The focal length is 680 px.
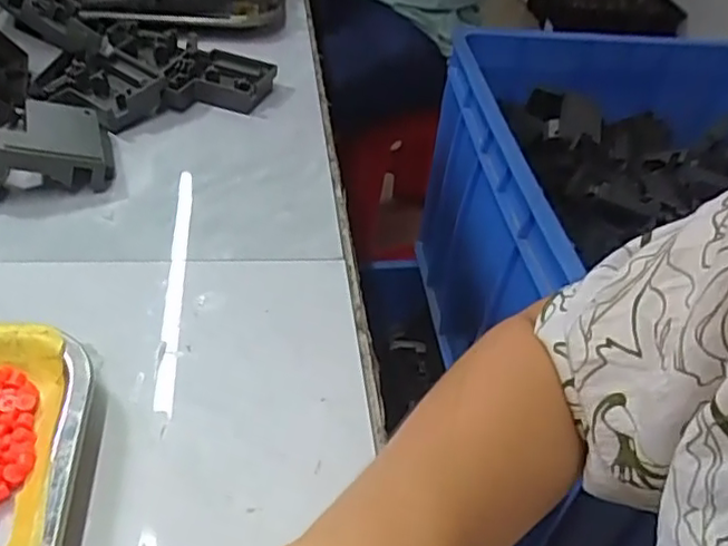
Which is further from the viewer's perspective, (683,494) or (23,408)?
(23,408)

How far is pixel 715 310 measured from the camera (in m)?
0.225

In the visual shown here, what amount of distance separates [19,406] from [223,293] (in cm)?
12.9

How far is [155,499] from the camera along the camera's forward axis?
0.965 ft

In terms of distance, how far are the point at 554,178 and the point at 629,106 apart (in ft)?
0.583

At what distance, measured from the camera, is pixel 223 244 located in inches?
16.97

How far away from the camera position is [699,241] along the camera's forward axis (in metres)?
0.257

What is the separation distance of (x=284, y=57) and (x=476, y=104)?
0.269m

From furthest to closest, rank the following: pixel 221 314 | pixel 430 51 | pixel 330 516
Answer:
1. pixel 430 51
2. pixel 221 314
3. pixel 330 516

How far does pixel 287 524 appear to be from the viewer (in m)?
0.295

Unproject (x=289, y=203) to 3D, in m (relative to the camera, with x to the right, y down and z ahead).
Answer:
(-0.053, -0.049, 0.479)

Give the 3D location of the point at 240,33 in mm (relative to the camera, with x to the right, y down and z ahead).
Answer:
(-117, -225, 644)

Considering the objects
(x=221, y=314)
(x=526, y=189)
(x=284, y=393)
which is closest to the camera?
(x=284, y=393)

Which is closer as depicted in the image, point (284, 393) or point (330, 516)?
point (330, 516)

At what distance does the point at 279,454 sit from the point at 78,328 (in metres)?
0.139

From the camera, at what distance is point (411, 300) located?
1.101 meters

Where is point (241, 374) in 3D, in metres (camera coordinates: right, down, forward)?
(-0.065, 0.054, 0.355)

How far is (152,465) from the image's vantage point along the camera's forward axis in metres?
0.306

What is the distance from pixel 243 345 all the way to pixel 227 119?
248mm

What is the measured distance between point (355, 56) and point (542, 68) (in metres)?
0.368

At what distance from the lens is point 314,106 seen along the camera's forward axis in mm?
583

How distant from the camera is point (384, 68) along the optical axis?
119.6cm

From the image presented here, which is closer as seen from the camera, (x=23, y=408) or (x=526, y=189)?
(x=23, y=408)
